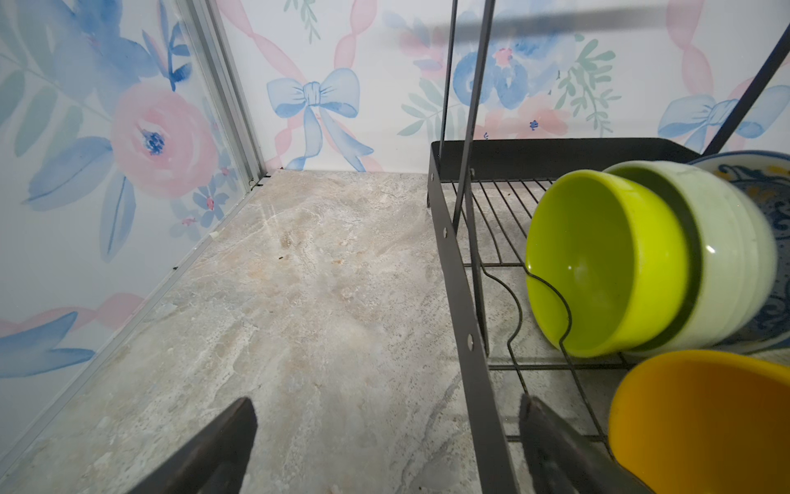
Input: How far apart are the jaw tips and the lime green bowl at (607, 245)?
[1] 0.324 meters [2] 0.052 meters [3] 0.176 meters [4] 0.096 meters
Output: [3] 0.176 meters
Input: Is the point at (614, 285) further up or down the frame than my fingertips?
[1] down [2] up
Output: [2] up
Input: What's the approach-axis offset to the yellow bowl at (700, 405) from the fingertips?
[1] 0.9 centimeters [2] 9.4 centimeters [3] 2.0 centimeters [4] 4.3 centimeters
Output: [1] 0.9 centimeters
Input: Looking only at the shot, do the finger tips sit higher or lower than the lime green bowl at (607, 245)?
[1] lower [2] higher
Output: [1] lower
